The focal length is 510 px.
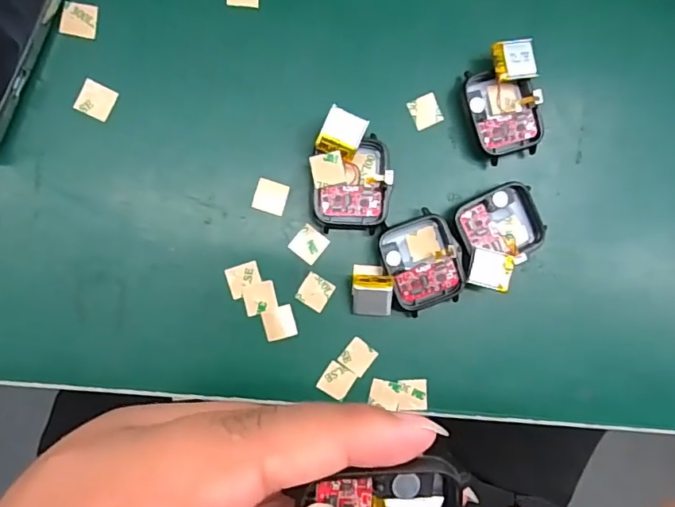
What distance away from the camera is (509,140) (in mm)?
263

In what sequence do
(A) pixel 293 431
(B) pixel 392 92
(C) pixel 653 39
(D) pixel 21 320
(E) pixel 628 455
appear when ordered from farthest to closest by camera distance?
(E) pixel 628 455, (C) pixel 653 39, (B) pixel 392 92, (D) pixel 21 320, (A) pixel 293 431

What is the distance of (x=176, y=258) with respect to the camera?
0.243 metres

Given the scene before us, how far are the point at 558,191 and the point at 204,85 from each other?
0.191 meters

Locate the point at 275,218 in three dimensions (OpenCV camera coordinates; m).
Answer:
(-0.030, -0.017, 0.252)

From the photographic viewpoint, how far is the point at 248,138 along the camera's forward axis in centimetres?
25.0

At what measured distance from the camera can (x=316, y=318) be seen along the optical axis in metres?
0.254

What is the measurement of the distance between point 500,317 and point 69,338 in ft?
0.701

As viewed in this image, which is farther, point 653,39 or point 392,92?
point 653,39

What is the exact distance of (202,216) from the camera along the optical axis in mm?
245

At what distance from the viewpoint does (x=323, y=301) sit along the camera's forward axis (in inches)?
10.03

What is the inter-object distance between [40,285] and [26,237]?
0.023m

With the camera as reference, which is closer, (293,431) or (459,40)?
(293,431)

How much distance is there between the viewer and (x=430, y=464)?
13.4 centimetres

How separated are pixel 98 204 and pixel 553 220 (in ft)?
0.751

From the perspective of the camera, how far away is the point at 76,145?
23.7cm

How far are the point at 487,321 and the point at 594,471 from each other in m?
0.935

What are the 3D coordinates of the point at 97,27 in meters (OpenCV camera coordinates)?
(-0.113, -0.106, 0.240)

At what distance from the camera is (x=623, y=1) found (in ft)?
0.943

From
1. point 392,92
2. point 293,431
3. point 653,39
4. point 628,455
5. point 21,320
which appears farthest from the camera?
point 628,455

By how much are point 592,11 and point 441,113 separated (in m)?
0.110

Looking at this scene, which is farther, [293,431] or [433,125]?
[433,125]

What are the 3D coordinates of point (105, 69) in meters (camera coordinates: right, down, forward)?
(-0.110, -0.087, 0.241)
